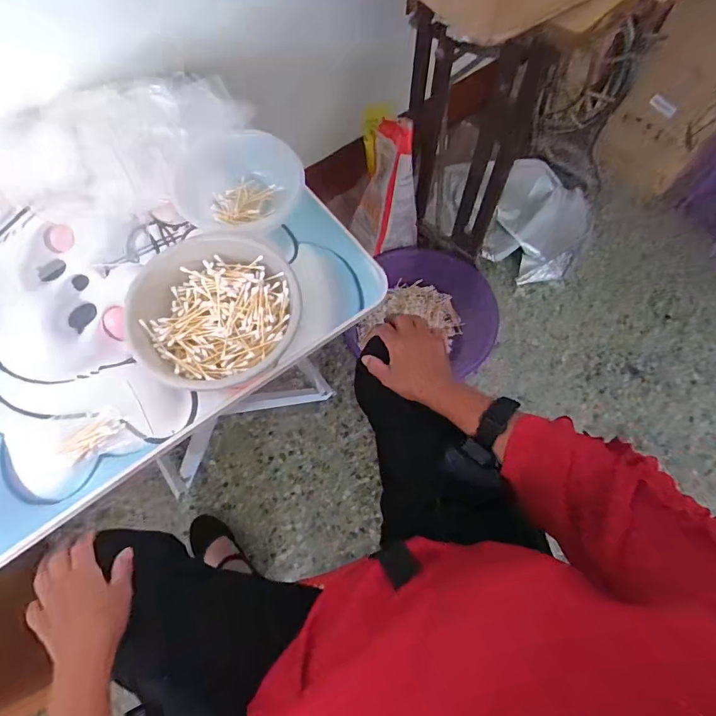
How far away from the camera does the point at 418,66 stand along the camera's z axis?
0.767 metres

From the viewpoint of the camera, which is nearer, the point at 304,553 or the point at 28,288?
the point at 28,288

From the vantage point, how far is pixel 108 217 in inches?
23.13

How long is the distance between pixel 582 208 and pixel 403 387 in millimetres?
940

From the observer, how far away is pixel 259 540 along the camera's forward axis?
907 millimetres

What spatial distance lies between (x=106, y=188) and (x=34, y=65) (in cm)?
39.0

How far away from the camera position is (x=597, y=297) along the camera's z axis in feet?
3.598

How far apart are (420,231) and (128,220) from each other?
691 mm

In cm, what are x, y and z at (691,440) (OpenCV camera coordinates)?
(73.2, 18.2, 93.5)

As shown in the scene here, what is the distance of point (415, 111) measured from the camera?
82.8 centimetres

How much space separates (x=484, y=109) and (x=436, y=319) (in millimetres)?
489

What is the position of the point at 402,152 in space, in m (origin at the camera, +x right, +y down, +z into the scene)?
(0.087, -0.404, 0.837)

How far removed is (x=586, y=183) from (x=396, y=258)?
1.874 feet

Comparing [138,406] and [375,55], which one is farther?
[375,55]

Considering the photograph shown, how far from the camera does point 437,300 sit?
3.648 feet

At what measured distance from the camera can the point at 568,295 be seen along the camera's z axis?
1.124m

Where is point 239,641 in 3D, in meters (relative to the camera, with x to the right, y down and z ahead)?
(-0.140, 0.336, 0.504)

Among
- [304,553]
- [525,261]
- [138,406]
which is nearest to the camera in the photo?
[138,406]

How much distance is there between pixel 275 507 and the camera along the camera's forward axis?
93.8 cm

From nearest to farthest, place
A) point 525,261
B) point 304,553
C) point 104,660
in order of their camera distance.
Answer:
1. point 104,660
2. point 304,553
3. point 525,261

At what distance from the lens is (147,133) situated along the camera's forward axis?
606 millimetres

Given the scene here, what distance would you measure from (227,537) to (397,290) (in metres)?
0.712

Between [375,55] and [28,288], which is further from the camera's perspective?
[375,55]
